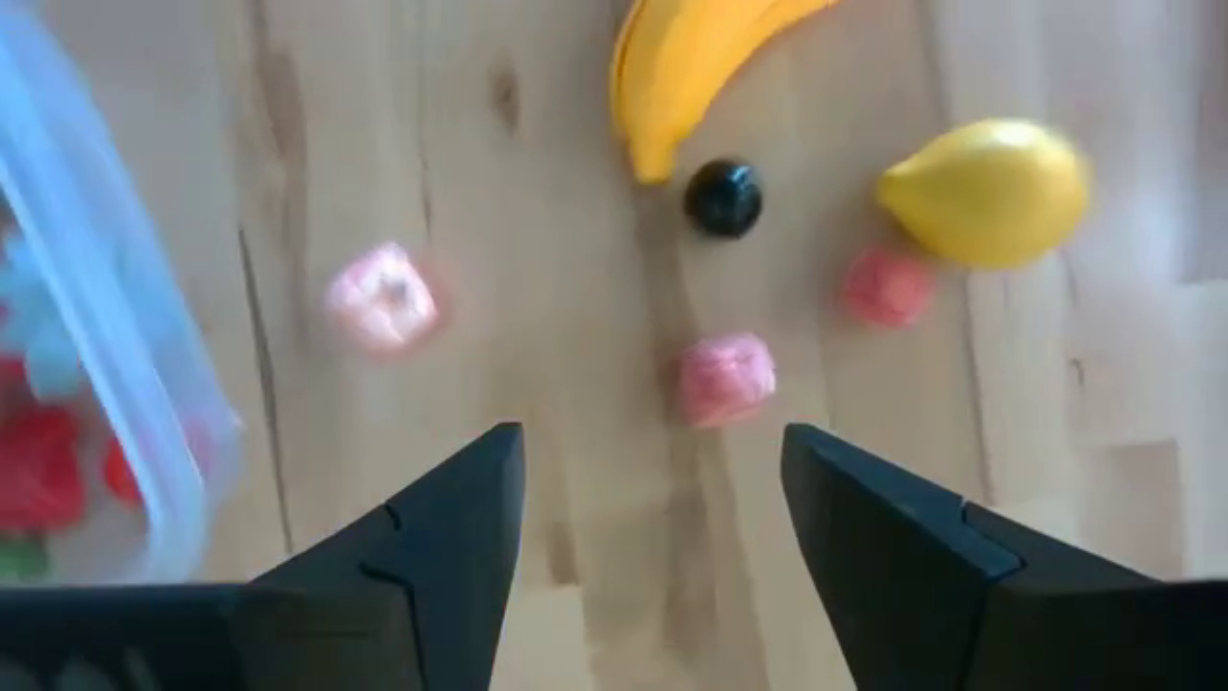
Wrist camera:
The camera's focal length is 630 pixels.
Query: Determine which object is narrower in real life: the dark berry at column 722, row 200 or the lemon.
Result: The dark berry
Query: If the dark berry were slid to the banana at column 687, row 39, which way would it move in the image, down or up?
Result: Up
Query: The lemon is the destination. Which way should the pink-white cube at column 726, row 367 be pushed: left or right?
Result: Right
